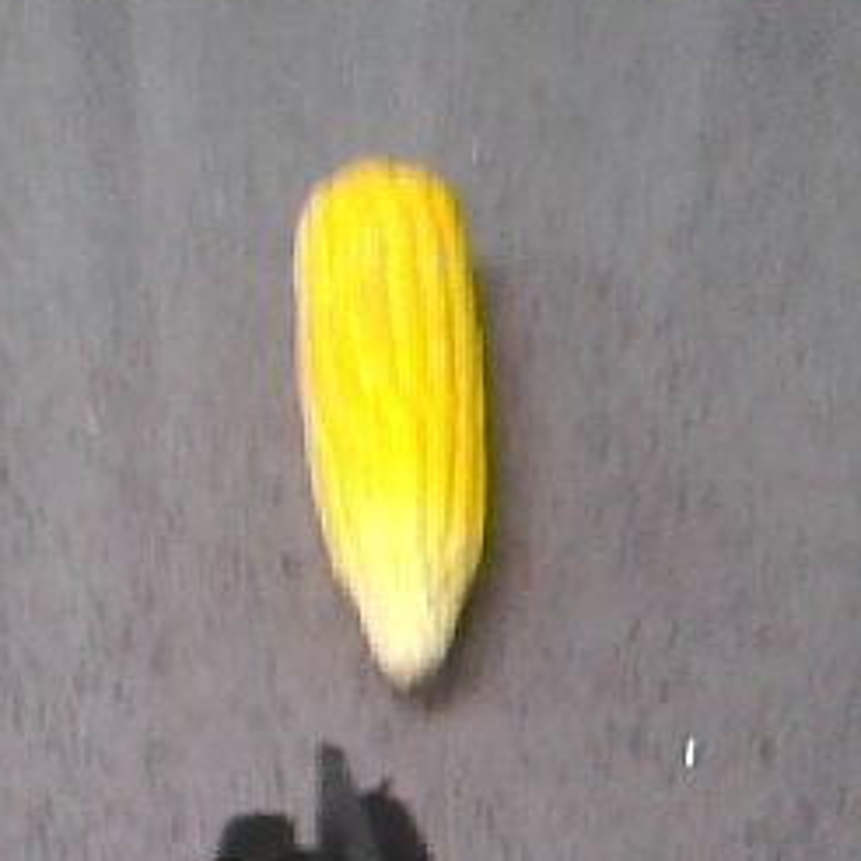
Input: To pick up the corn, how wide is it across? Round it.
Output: Just about 5 cm.
